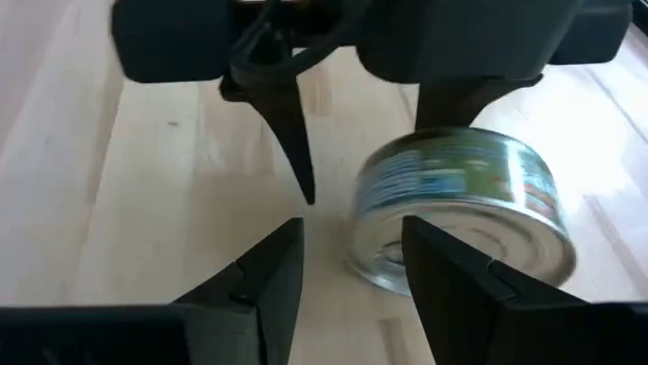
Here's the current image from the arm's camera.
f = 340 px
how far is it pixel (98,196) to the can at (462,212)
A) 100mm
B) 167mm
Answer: B) 167mm
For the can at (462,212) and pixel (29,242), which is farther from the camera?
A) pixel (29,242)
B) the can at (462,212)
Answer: A) pixel (29,242)
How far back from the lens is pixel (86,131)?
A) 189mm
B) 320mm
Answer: A) 189mm
